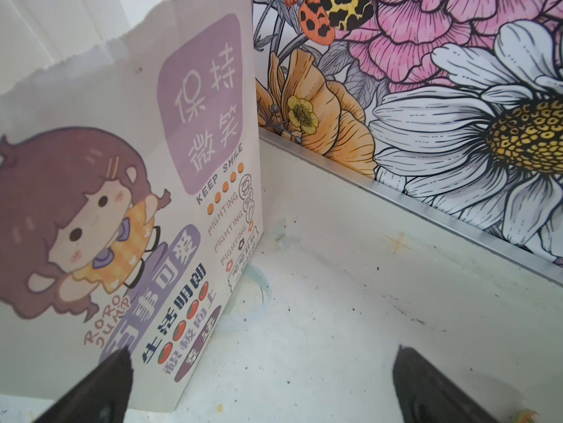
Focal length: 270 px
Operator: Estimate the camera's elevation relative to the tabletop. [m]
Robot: 0.309m
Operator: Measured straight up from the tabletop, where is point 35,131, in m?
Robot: 0.256m
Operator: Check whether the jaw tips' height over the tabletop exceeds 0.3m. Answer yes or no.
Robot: no
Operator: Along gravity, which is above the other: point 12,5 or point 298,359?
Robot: point 12,5
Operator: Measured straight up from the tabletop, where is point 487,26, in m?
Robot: 0.195m
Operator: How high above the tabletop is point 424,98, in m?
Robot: 0.122m
